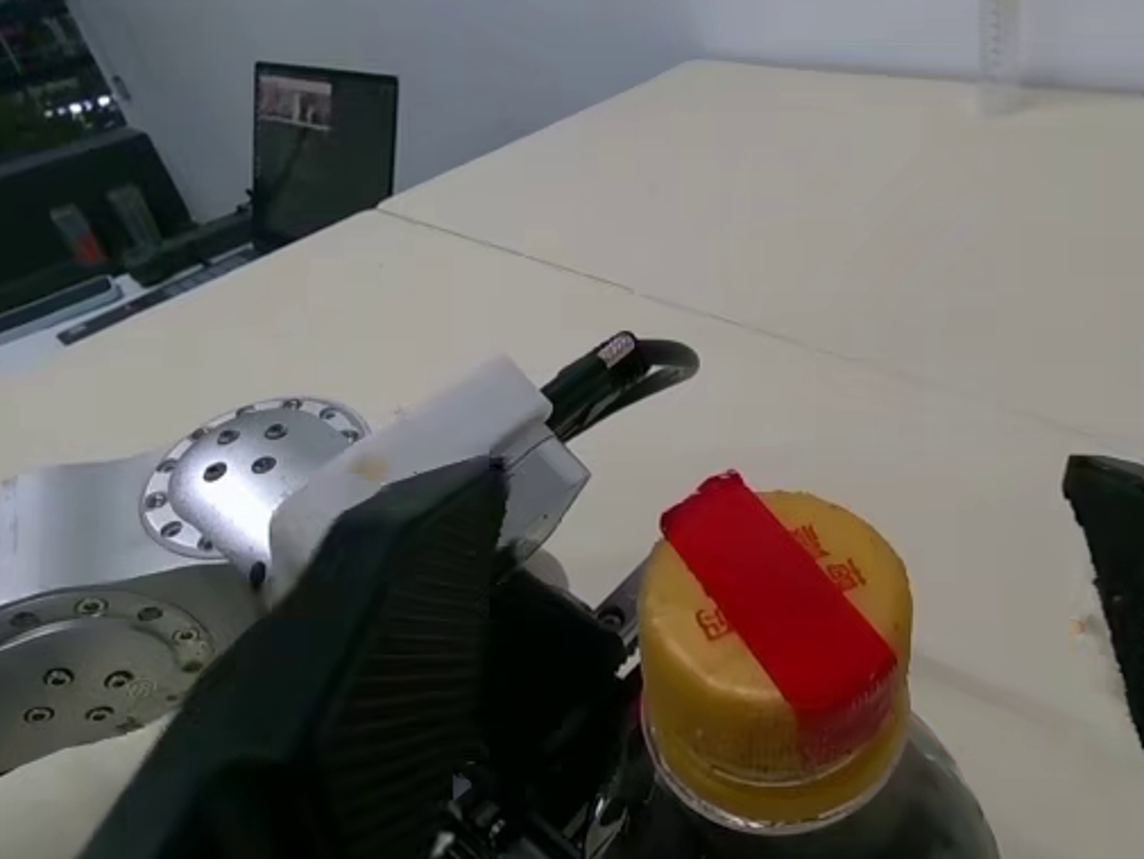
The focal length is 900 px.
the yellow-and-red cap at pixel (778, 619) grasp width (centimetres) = 2.6
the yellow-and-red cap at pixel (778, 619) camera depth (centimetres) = 8.7
